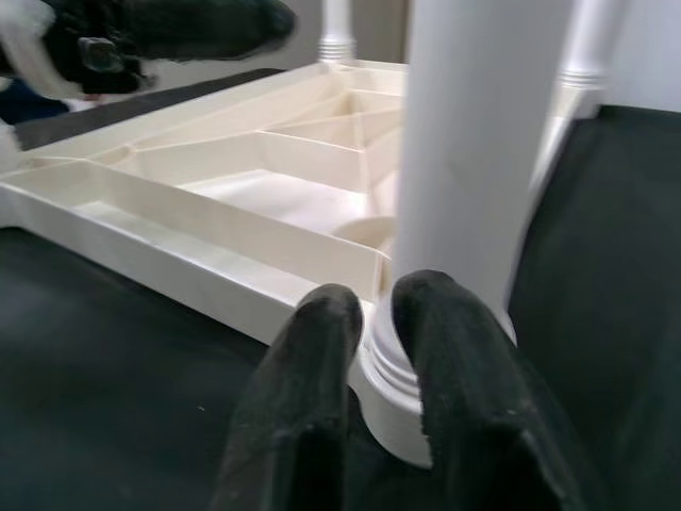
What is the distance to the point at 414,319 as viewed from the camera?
8.9 cm

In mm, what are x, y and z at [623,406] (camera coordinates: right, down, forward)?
(116, 63, 174)

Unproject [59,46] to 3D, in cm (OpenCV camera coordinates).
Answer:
(-12.1, -8.8, 18.5)

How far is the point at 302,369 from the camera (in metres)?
0.065

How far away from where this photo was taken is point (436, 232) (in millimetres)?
110

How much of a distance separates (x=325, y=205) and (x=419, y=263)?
7.15 inches

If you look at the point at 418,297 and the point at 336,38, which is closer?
the point at 418,297

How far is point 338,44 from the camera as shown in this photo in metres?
0.540

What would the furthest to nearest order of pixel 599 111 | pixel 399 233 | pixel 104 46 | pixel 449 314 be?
1. pixel 599 111
2. pixel 104 46
3. pixel 399 233
4. pixel 449 314

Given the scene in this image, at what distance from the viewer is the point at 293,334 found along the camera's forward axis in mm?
74

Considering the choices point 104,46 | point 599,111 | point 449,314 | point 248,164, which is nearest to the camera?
point 449,314

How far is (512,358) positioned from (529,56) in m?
0.065

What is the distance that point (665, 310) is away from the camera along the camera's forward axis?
0.737 feet

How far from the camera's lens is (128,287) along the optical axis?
23.4 centimetres

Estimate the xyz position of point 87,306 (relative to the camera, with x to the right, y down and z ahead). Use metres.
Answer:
(-0.130, 0.029, 0.221)

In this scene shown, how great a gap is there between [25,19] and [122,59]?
42 mm

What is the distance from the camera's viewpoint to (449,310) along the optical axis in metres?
0.079

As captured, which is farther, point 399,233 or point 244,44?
point 244,44

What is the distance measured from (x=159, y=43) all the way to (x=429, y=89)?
0.132 metres

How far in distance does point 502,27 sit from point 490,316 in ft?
0.197

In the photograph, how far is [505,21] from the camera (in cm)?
8.8

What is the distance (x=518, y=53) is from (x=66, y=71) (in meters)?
0.191
